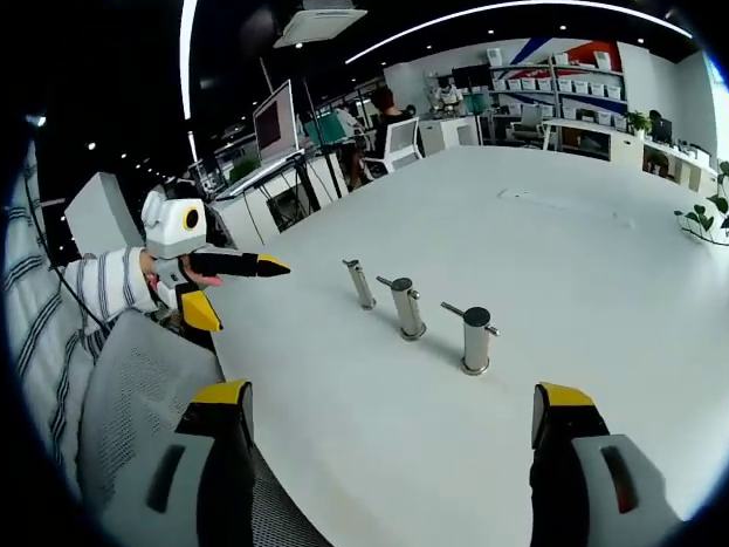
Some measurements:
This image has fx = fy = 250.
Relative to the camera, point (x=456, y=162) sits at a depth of 75.4 cm.
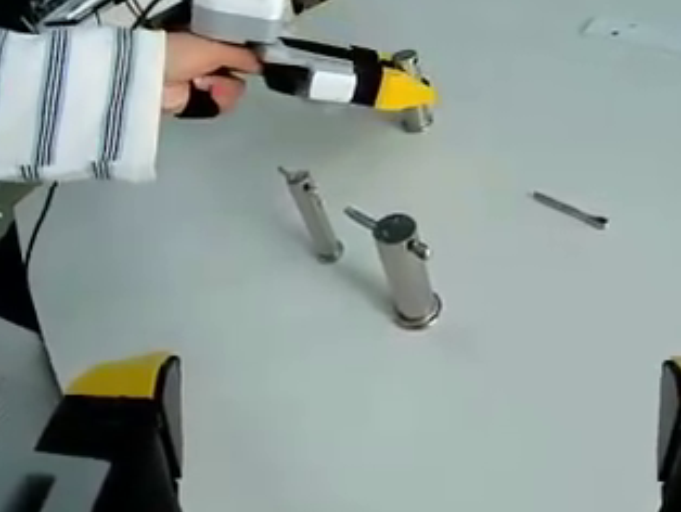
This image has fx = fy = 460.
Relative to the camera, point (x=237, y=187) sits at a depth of 37.0 cm.
